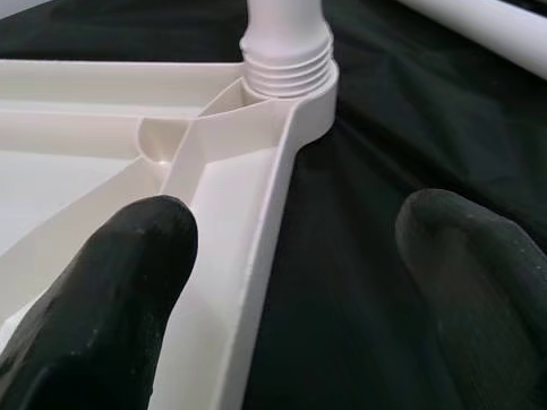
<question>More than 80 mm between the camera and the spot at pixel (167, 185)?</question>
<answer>Yes</answer>
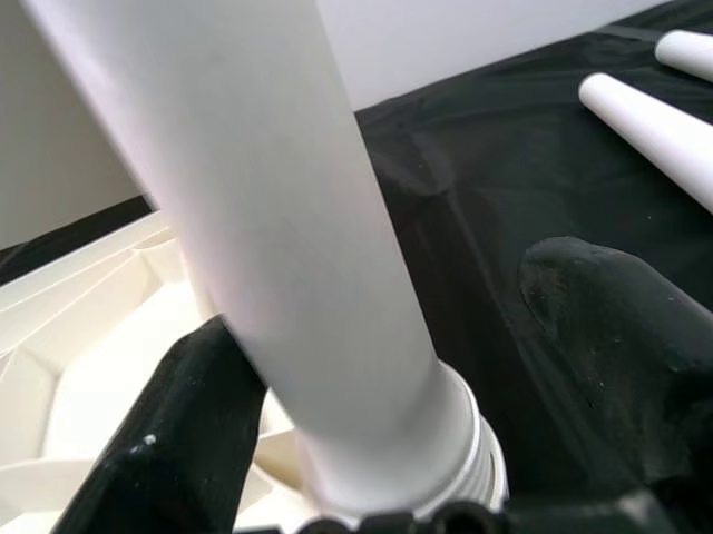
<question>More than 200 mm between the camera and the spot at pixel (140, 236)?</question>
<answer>Yes</answer>
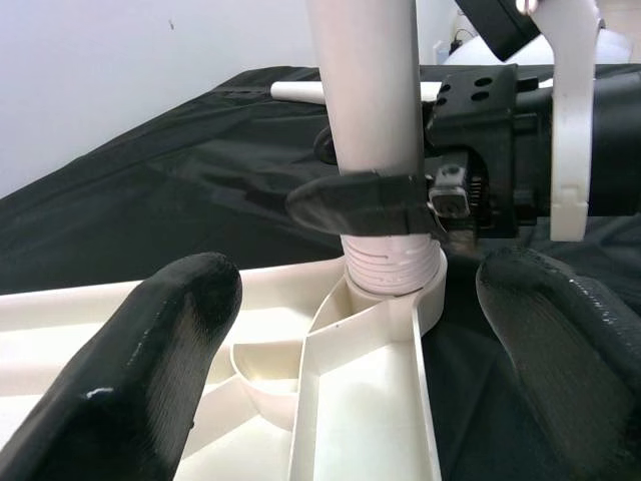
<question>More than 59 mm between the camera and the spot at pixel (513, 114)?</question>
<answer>Yes</answer>
